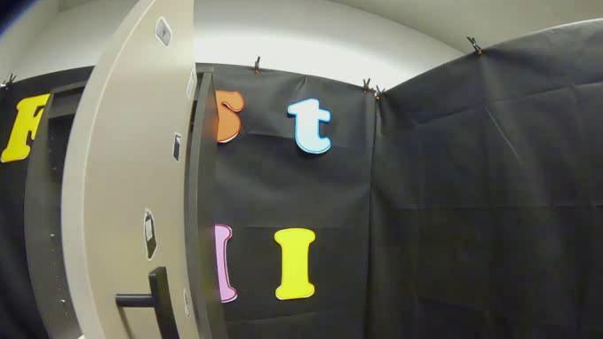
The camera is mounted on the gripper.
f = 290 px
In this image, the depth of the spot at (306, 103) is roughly 1247 mm.
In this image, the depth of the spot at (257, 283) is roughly 1017 mm.
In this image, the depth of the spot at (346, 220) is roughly 1184 mm.
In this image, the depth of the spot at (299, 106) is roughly 1231 mm.
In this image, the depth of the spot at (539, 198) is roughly 561 mm.
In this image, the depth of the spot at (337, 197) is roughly 1194 mm.
